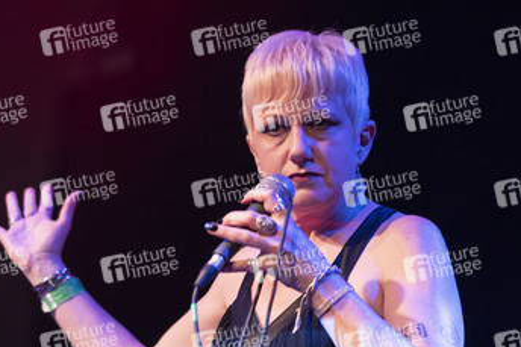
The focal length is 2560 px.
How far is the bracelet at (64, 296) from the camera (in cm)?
338.0
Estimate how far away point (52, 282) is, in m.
3.37
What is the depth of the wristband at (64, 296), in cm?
338.0
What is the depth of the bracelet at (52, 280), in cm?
338.0
